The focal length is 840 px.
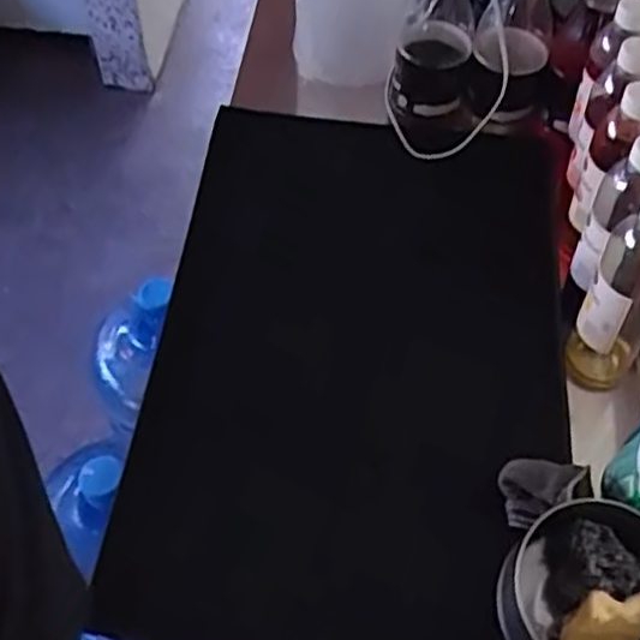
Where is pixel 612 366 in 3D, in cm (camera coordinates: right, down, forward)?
(29.1, 4.6, 82.8)

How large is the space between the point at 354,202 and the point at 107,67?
1466 mm

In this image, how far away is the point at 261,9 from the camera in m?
1.071

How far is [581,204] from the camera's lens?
2.615 feet

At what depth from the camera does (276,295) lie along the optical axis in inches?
34.95

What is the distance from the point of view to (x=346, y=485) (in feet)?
2.431

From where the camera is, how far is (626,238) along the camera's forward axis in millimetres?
667

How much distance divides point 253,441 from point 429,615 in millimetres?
206

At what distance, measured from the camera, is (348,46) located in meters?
0.980

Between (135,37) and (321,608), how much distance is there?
1.665m

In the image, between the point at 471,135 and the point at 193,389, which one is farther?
the point at 471,135

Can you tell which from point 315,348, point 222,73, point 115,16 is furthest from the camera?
point 222,73

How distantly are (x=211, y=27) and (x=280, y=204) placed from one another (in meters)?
1.675

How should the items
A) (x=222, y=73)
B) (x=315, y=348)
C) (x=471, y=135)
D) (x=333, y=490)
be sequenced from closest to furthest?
(x=333, y=490) → (x=315, y=348) → (x=471, y=135) → (x=222, y=73)

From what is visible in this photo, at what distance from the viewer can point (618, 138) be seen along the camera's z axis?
2.363 ft

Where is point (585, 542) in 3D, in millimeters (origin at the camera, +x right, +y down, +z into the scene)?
(206, 172, 656)

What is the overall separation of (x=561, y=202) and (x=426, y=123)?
0.188 m

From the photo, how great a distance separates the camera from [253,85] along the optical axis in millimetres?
1100

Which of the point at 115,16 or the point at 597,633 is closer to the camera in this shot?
the point at 597,633

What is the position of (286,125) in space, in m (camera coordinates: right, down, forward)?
(-0.040, -0.231, 0.985)

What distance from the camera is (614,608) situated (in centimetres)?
61.9

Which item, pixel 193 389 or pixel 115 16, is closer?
pixel 193 389

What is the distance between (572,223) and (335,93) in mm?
364
